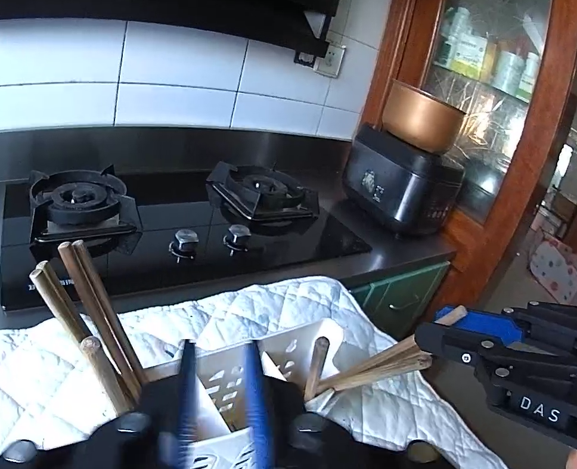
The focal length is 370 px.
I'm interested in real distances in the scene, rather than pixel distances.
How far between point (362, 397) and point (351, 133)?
105.4 centimetres

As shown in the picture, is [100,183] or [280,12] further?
[280,12]

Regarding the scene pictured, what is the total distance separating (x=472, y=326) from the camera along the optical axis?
208mm

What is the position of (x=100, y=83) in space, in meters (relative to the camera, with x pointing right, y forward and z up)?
(-0.419, 0.723, 0.364)

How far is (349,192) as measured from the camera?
1043mm

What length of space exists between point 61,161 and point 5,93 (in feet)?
0.724

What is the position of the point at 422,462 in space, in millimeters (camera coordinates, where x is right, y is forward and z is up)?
(33, 67, -50)

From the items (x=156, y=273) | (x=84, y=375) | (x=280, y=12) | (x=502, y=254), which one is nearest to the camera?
(x=84, y=375)

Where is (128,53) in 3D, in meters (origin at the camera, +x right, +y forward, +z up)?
(-0.352, 0.726, 0.433)

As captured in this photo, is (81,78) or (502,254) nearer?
(81,78)

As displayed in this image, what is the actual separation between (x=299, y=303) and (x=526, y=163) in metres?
0.798

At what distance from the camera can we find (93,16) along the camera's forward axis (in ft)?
1.904

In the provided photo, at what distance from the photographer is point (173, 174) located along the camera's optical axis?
2.982 feet

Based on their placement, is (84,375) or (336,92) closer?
(84,375)

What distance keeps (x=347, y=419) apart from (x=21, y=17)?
873 millimetres

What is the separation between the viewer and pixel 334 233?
85.9 cm

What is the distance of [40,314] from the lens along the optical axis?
39.9 centimetres

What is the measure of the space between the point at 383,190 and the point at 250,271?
474 mm

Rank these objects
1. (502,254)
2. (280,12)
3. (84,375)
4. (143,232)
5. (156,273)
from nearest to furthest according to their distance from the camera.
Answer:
(84,375) → (156,273) → (143,232) → (280,12) → (502,254)

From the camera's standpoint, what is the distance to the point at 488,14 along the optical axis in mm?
897

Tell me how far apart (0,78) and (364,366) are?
0.859 meters

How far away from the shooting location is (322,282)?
61.1 cm

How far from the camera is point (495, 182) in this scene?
1007 mm
